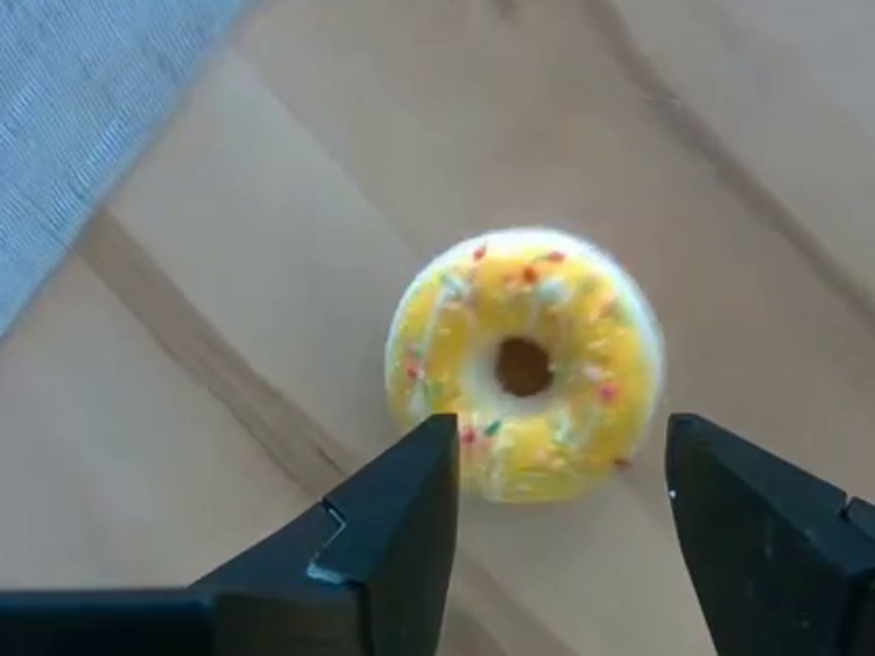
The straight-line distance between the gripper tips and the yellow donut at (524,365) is 2.3 cm.
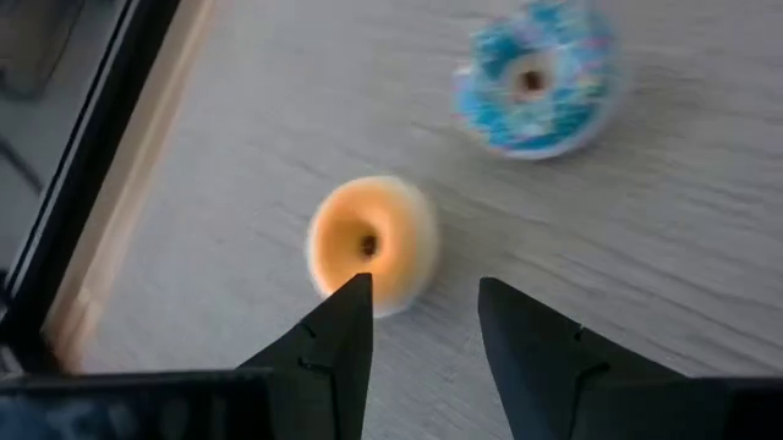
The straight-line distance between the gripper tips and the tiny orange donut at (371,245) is 3.2 cm.
